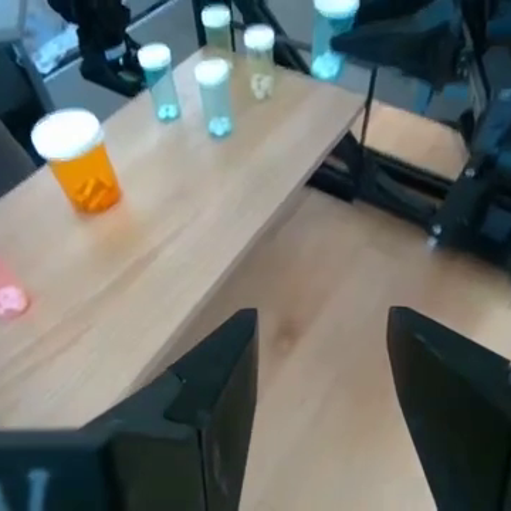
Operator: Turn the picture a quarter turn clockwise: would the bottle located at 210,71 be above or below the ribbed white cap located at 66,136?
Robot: below
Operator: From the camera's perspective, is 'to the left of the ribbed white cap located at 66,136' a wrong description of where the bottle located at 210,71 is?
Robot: yes
